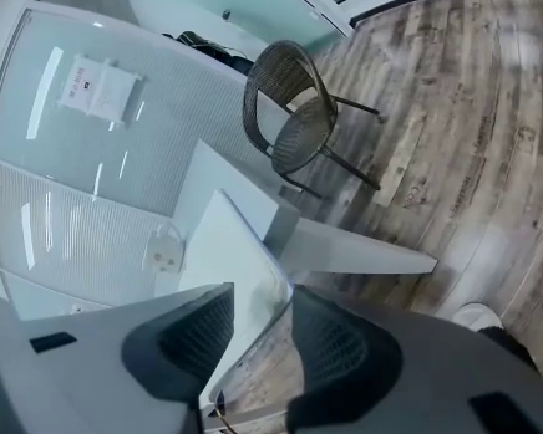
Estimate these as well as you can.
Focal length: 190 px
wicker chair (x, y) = (295, 121)
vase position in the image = Not in this picture.
